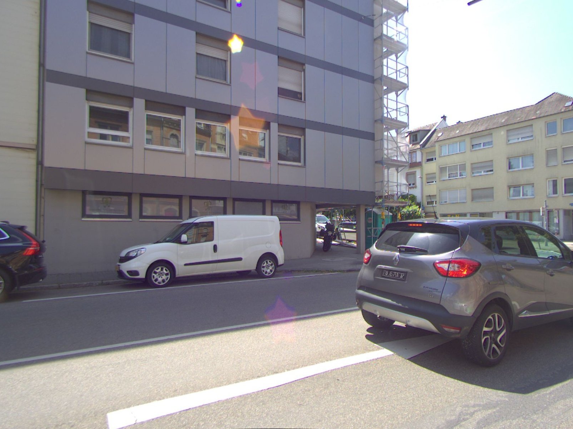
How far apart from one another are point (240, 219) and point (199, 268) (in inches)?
69.5

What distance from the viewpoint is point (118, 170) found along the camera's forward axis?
11.3 metres

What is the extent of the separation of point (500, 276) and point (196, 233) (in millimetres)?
8444

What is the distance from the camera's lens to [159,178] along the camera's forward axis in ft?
39.4

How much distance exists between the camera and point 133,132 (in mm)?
11579

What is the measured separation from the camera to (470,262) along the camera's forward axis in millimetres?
3799

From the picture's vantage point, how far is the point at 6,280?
7.01 metres

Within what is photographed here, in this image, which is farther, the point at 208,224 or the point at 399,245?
the point at 208,224

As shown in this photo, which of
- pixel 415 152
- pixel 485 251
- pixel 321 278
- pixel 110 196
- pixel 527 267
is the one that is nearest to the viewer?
pixel 485 251

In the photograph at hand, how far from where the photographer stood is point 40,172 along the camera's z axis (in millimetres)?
10618

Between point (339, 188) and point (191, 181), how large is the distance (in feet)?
22.7

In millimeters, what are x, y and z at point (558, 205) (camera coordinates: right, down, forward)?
(26728, -861, 35528)

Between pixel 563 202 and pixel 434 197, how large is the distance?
13651 mm

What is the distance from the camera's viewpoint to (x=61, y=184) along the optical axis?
10422mm

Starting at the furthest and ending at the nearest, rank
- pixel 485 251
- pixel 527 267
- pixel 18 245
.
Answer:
pixel 18 245 → pixel 527 267 → pixel 485 251

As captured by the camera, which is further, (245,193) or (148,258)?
(245,193)

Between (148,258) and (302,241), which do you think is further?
(302,241)

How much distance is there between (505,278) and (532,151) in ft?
135

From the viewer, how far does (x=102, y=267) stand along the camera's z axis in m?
11.4

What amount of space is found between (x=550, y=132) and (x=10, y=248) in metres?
44.1

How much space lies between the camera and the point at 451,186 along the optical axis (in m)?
44.6

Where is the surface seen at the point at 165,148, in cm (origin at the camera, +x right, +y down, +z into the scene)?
(-427, -223, 1239)

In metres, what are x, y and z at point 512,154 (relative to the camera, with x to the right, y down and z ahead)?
(24.53, -6.31, 39.07)
